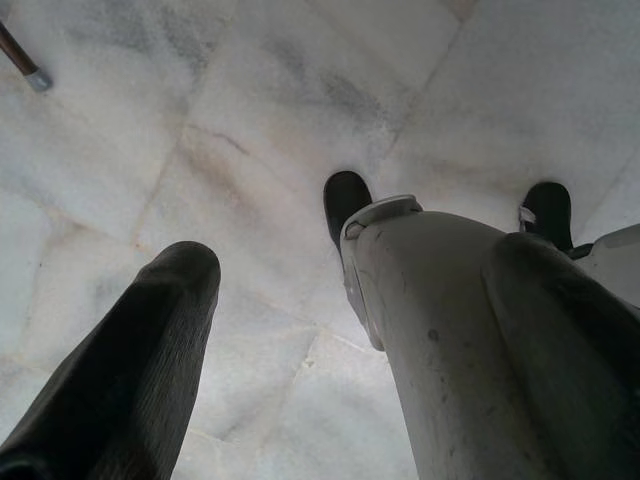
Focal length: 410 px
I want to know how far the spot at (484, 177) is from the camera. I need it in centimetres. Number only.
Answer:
54.3
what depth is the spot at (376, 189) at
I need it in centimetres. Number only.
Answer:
54.9
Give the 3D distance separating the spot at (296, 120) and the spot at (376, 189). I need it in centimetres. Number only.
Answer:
13.9
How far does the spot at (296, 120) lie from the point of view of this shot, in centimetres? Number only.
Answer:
53.3
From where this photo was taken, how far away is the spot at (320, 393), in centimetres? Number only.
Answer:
60.8
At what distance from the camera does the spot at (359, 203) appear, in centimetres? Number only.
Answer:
54.0
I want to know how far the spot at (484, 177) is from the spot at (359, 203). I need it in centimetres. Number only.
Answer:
17.1
